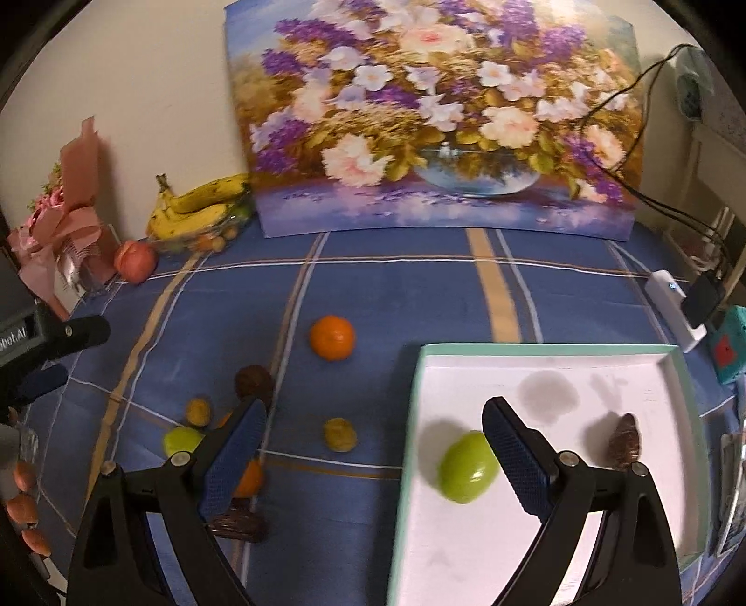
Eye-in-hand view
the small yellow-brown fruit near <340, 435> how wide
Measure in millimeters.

Approx. 24 millimeters

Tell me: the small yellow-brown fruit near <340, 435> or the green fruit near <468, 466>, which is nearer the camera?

The green fruit

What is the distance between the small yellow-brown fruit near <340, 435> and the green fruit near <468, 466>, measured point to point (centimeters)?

Approx. 9.1 centimeters

